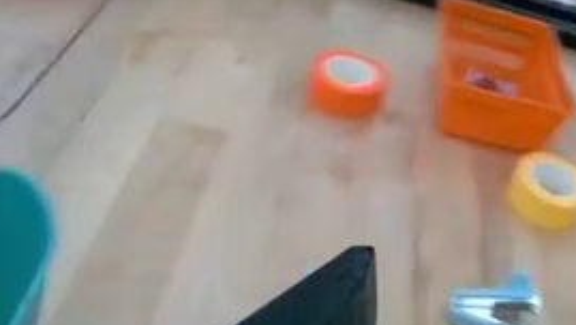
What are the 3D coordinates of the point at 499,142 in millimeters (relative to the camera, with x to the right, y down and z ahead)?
(172, -16, 545)

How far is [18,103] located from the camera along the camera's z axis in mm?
498

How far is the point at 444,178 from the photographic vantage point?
1.677ft

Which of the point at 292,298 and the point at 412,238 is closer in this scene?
the point at 292,298

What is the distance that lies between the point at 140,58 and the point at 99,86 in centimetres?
4.6

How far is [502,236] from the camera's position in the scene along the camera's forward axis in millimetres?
474

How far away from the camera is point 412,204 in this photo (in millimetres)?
485

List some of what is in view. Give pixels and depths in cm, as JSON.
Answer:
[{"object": "yellow tape", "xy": [549, 191], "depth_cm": 48.6}, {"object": "stapler remover", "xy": [497, 315], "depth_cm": 39.9}]

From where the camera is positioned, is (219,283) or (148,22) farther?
(148,22)

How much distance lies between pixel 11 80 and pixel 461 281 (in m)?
0.329

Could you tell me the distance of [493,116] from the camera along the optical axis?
531mm

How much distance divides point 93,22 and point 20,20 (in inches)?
1.92

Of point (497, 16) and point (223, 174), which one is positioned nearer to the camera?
point (223, 174)

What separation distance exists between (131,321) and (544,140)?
335 mm

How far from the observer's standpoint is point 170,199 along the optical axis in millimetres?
453

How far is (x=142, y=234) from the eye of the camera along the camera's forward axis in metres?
0.430

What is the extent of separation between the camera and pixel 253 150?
500 millimetres

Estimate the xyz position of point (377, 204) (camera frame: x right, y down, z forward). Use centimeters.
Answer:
(6.3, 2.9, 47.9)
